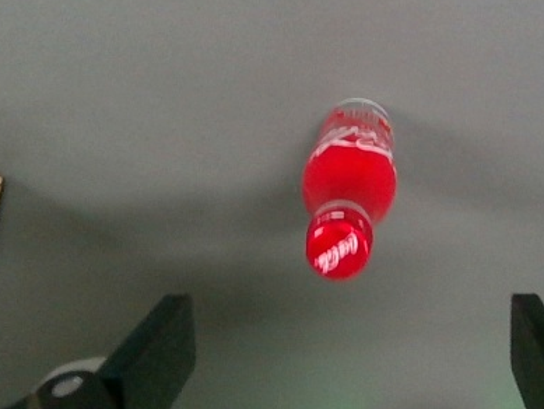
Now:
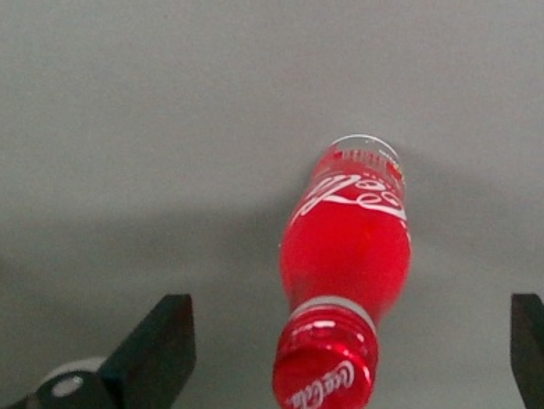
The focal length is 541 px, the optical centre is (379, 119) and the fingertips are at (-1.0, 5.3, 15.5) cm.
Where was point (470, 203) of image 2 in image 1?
[448, 151]
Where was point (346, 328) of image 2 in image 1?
[352, 216]
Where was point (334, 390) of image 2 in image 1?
[345, 254]
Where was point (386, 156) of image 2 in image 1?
[378, 114]
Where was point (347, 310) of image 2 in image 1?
[352, 207]
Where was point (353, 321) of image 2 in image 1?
[356, 213]
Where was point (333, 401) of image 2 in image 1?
[345, 260]
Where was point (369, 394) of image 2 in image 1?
[368, 260]
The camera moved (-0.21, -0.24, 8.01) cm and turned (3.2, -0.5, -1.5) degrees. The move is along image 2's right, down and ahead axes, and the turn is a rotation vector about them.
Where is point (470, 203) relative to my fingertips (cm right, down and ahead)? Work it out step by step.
Match in image 1: (448, 151)
Lens distortion: small
With the camera's turn undone = (448, 151) rotated by (-3.2, 0.5, 1.5) degrees = (452, 183)
Disparity in y = 183 − 203 = -20 px
Pixels from centre = 183 − 119 = 64 px
Depth = (focal length × move down − pixels from centre × move ahead) / disparity = (541 × (-0.24) − 64 × 8.01) / (-20) = (-129.84 − 512.64) / (-20) = -642.48 / (-20) = 32.1 cm
Right of the camera = (x − centre x) × depth / focal length = (470 − 379) × 32.1 / 541 = 5.4 cm
Down from the camera = (y − centre y) × depth / focal length = (203 − 119) × 32.1 / 541 = 5.0 cm
From the fingertips = (right, down, depth) − fingertips = (5.4, 5.0, 32.1) − (-1.0, 5.3, 15.5) = (6.4, -0.3, 16.6) cm
Between the fingers? no
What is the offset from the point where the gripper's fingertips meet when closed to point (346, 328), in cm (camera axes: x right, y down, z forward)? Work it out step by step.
Match in image 1: (352, 216)
Lens distortion: small
With the camera's turn undone = (352, 216) rotated by (-3.2, 0.5, 1.5) degrees = (353, 247)
Disparity in y = 247 − 328 = -81 px
Pixels from centre = 247 − 119 = 128 px
Depth = (focal length × move down − pixels from centre × move ahead) / disparity = (541 × (-0.24) − 128 × 8.01) / (-81) = (-129.84 − 1025.28) / (-81) = -1155.12 / (-81) = 14.3 cm
Right of the camera = (x − centre x) × depth / focal length = (346 − 379) × 14.3 / 541 = -0.9 cm
Down from the camera = (y − centre y) × depth / focal length = (328 − 119) × 14.3 / 541 = 5.5 cm
From the fingertips = (right, down, depth) − fingertips = (-0.9, 5.5, 14.3) − (-1.0, 5.3, 15.5) = (0.1, 0.2, -1.2) cm
Between the fingers? yes
